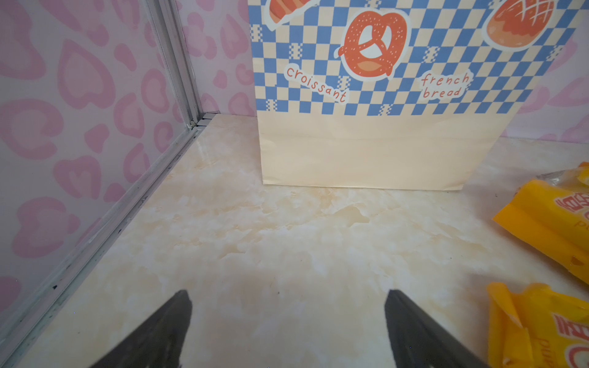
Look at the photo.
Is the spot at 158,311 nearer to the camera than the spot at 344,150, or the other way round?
the spot at 158,311
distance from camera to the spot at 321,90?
approximately 20.2cm
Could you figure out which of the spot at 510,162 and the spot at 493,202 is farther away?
the spot at 510,162
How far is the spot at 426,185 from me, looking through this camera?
approximately 28.2cm
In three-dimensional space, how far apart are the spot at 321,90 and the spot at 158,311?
approximately 19.9cm
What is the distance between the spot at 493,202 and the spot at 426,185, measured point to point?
approximately 8.7cm
